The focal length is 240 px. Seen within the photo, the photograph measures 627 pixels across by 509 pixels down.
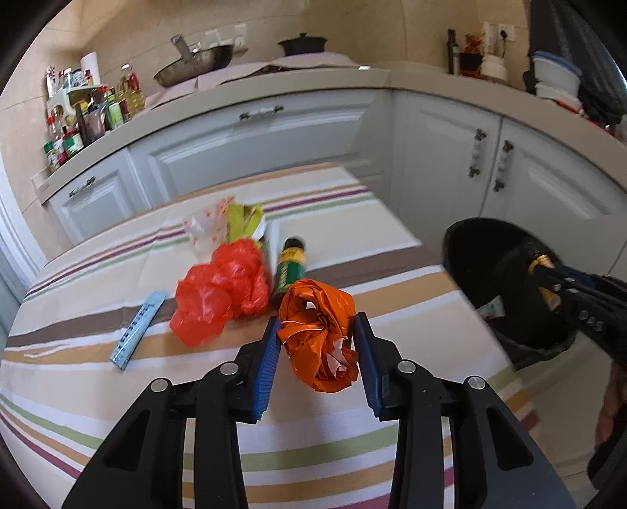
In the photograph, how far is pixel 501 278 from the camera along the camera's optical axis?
1.223 ft

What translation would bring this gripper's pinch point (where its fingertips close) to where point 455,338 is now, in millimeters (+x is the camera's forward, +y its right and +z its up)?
(12, 97, -18)

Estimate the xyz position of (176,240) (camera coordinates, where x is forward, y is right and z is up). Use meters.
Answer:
(0.265, -0.177, 0.029)

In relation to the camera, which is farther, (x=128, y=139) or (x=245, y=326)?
(x=128, y=139)

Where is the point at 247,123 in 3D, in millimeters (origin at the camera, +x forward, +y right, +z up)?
(551, -186, 378)

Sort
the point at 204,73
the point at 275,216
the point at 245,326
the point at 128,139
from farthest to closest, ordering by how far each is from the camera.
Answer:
the point at 204,73
the point at 128,139
the point at 275,216
the point at 245,326

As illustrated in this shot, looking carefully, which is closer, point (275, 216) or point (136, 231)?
point (275, 216)

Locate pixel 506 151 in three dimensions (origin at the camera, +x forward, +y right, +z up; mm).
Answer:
(324, 371, 220)

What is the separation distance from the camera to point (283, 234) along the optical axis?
0.248 metres

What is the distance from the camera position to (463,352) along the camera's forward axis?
0.134m

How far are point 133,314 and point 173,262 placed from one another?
0.246 ft

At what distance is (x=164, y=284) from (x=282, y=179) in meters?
0.236

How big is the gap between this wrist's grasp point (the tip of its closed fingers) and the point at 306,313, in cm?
1.9

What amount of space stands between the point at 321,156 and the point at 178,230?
539 millimetres

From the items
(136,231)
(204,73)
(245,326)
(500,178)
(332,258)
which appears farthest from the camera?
(204,73)

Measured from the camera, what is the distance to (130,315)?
0.180 meters

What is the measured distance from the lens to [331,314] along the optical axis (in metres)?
0.110

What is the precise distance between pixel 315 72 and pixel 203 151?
0.374 meters

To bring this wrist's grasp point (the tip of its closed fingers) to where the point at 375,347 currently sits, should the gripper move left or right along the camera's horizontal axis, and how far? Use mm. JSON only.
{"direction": "right", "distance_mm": 23}

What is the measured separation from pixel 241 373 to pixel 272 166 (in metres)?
0.681

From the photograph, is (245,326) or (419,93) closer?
(245,326)

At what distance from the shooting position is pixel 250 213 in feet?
0.751

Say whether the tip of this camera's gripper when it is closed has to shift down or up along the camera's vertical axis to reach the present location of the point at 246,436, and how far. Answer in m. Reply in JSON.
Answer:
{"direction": "down", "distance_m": 0.067}

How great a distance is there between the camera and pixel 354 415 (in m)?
0.117

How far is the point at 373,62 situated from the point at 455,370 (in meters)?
1.104

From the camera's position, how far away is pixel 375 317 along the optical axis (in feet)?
0.540

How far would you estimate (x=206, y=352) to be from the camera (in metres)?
0.153
